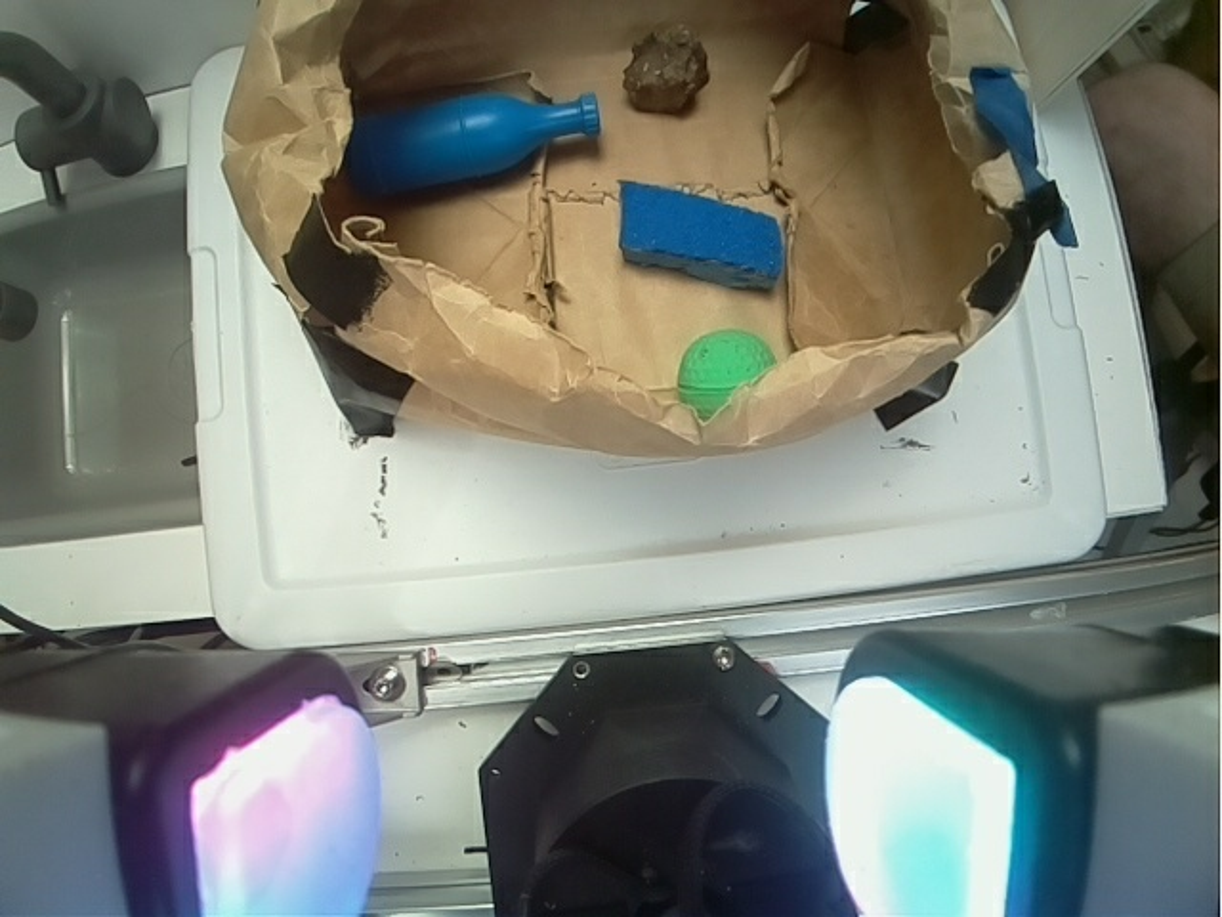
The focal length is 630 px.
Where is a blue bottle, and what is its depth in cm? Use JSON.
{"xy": [464, 138], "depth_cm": 26.3}
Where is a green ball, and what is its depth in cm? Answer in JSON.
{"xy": [722, 362], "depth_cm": 24.1}
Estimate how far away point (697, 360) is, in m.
0.25
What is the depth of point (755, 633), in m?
0.27
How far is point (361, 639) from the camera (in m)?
0.28
